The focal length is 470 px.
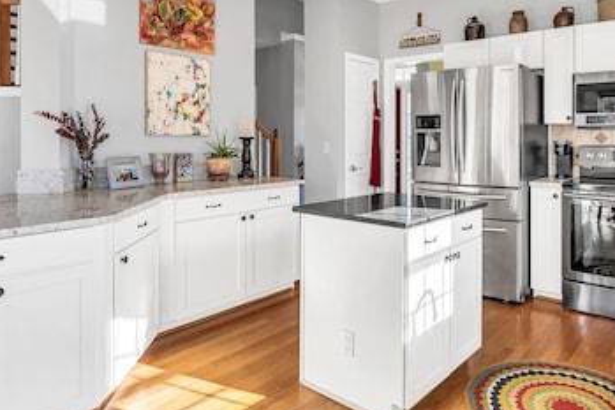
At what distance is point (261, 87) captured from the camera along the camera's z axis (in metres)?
7.14

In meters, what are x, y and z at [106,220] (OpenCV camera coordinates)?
(-0.89, 0.05, 2.26)

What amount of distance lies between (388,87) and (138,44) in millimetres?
2617

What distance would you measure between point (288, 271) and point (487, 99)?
6.81 feet

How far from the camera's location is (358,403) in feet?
7.47

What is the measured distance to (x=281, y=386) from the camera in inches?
101

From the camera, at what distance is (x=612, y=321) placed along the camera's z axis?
10.3 ft

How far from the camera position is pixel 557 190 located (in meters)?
3.32

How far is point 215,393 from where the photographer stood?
2542 millimetres

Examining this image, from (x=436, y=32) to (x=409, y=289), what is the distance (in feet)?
10.9

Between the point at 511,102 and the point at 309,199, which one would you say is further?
the point at 309,199

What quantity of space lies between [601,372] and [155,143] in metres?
3.21

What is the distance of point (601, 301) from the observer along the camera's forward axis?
3.16 metres

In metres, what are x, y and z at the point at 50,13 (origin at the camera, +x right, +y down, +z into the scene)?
(-1.57, -1.20, 2.98)

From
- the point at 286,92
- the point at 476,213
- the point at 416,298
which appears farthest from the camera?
the point at 286,92

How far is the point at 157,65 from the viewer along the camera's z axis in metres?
3.51

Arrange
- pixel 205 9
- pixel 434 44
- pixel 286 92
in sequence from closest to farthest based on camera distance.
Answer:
1. pixel 205 9
2. pixel 434 44
3. pixel 286 92

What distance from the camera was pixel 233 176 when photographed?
13.1ft

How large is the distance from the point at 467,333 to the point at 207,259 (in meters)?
1.70

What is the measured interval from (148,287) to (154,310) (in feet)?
0.65

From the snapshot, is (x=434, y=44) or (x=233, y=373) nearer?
(x=233, y=373)

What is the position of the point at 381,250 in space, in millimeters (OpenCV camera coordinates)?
(334, 192, 2068)

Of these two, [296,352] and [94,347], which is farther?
[296,352]
